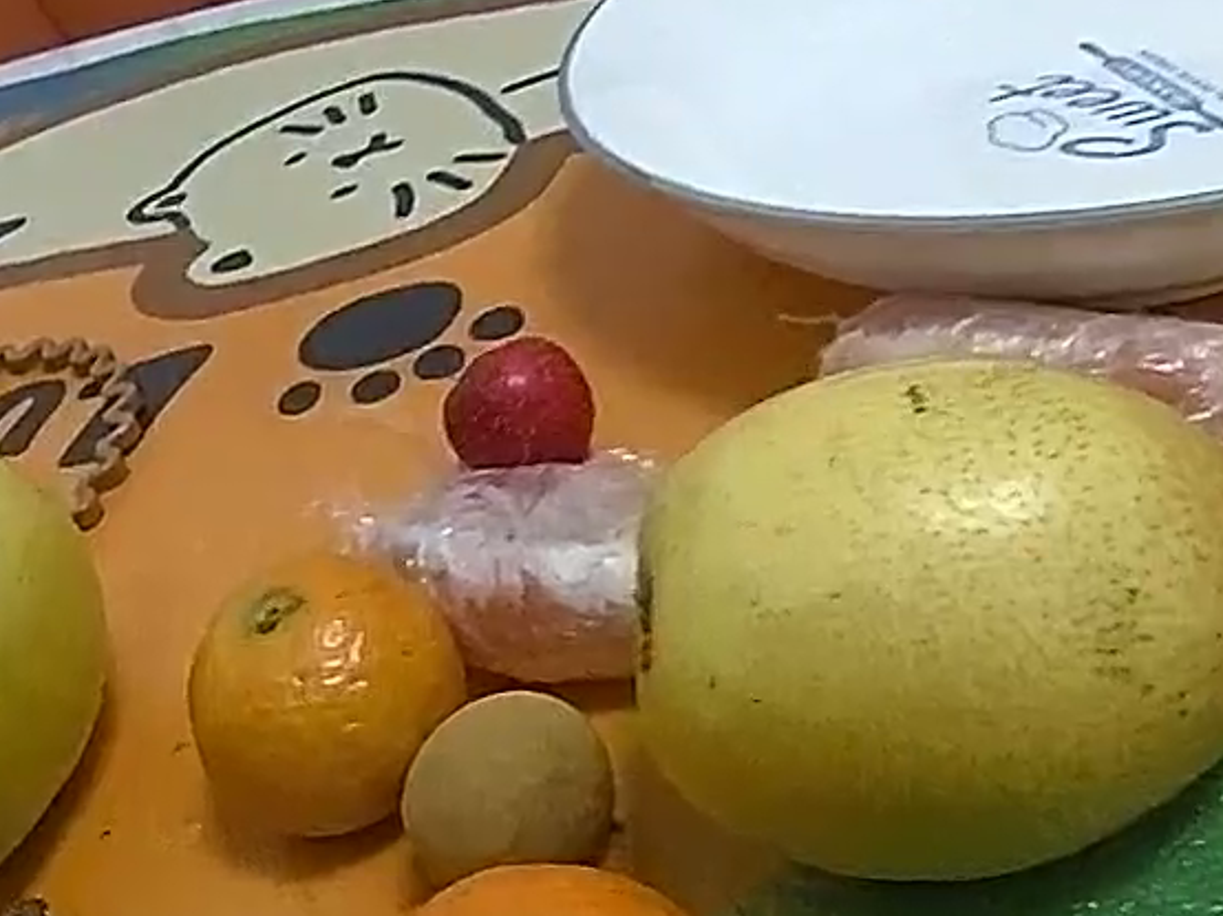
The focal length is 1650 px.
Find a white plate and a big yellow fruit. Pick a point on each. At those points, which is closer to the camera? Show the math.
White plate: pixel (1087, 47), depth ≈ 33.8 cm
Big yellow fruit: pixel (952, 616), depth ≈ 16.5 cm
Depths: 16.5 < 33.8
Answer: big yellow fruit
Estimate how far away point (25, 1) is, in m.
1.05
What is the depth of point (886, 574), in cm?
16.7
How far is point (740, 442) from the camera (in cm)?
18.2
